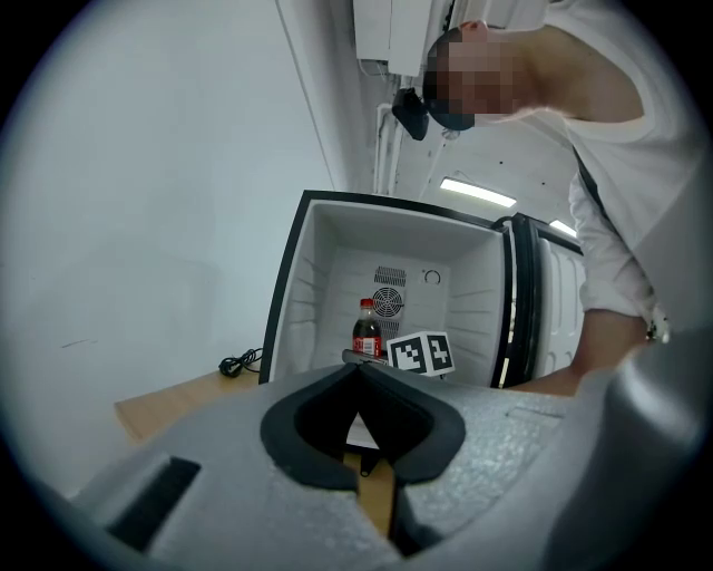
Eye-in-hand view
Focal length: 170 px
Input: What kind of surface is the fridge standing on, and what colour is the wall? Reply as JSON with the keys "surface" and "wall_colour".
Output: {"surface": "wooden surface", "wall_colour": "white"}
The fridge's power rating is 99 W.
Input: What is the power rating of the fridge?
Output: The fridge's power rating is 99 W.
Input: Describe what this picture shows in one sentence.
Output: A gripper points into a small open fridge holding a dark drink bottle with a red cap and a block with black and white markers, while a person in a white top stands to the right.
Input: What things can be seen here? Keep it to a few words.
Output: Mini fridge, bottle, marker cube, black cable, person, gripper
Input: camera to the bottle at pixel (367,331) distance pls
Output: 33.9 centimeters.
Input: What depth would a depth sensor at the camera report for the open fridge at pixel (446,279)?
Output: 45.6 centimeters.
